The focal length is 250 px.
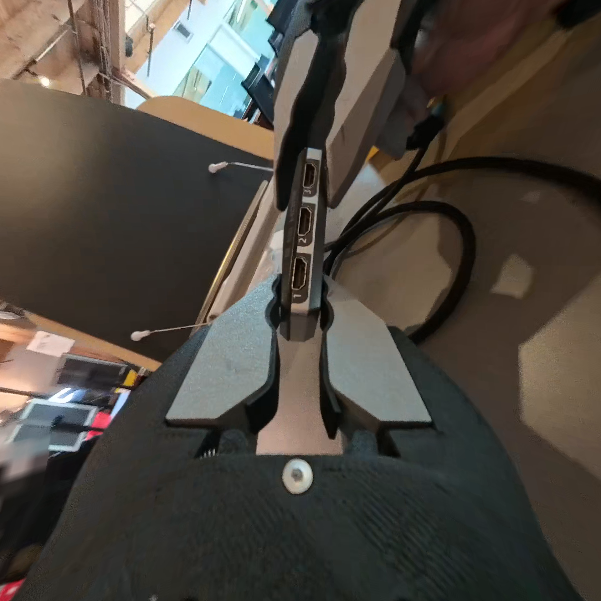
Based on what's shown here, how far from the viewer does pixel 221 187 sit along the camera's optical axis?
0.32 metres

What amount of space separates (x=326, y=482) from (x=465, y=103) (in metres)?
0.33

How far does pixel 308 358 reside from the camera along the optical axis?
0.874 feet

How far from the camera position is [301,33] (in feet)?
0.48

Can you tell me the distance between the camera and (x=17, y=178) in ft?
1.07

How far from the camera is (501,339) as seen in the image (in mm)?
138

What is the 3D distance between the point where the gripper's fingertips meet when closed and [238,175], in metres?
0.24

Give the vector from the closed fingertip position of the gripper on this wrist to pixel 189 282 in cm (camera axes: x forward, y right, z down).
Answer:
(14.2, -12.9, -0.6)

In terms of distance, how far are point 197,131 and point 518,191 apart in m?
0.37

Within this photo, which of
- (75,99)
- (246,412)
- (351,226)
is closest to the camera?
(246,412)

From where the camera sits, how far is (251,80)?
2243 mm

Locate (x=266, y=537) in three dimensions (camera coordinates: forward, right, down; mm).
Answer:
(42, -6, 40)

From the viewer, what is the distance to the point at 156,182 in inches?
12.66

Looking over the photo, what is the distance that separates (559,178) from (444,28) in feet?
0.35

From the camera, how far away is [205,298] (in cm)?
29.2

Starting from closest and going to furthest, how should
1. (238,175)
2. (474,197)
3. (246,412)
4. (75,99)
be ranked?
1. (246,412)
2. (474,197)
3. (238,175)
4. (75,99)

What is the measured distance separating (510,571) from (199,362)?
0.259 ft

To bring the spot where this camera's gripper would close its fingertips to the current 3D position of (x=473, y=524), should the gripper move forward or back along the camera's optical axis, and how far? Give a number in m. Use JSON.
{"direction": "back", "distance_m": 0.109}

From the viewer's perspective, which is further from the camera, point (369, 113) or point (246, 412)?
point (369, 113)

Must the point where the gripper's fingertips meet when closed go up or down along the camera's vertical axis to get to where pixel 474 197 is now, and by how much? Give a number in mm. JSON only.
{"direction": "up", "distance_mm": 62}

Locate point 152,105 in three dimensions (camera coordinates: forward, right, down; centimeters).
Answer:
(34.4, -20.1, -26.6)

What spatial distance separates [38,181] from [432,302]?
0.48m

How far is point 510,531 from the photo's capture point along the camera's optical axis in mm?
46

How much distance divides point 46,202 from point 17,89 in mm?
213

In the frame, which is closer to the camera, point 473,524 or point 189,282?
point 473,524

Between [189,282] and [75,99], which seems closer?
[189,282]

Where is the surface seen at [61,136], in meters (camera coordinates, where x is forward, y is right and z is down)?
(0.339, -0.321, -0.220)
